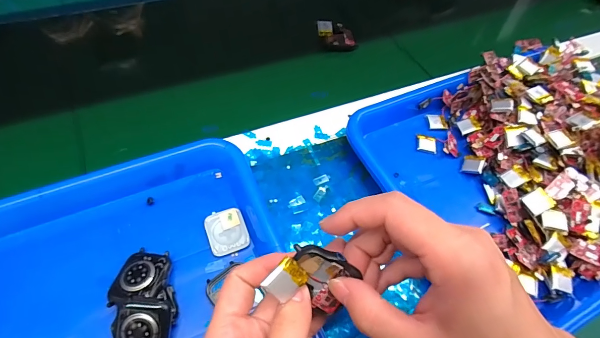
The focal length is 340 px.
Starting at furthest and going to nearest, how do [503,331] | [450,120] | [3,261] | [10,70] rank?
[10,70]
[450,120]
[3,261]
[503,331]

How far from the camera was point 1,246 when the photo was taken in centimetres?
27.8

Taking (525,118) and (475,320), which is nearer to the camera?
(475,320)

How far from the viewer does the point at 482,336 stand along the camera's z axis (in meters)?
0.15

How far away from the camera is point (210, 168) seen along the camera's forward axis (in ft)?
1.08

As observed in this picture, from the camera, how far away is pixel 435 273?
161mm

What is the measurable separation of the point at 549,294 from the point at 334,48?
35.6cm

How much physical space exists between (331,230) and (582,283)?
25.5cm

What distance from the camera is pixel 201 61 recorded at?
1.03 m

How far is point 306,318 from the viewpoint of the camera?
18.5 centimetres

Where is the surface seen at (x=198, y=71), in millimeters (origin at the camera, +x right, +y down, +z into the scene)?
(-305, -295, 1032)

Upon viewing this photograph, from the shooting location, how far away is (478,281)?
0.15m

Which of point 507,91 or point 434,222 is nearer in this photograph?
point 434,222

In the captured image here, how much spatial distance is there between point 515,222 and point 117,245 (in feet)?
1.16

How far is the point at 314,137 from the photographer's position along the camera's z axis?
37.0 cm

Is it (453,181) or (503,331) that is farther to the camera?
(453,181)

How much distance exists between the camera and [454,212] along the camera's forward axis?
324 mm

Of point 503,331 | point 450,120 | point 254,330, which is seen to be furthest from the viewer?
point 450,120

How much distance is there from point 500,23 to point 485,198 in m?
1.12

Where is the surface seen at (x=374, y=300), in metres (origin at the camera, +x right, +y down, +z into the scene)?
(0.040, 0.070, 0.182)

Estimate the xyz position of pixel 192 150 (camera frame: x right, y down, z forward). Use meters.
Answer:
(-0.099, -0.017, 0.315)

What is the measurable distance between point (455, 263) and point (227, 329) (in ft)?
0.39

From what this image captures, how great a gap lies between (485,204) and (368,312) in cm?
21.0
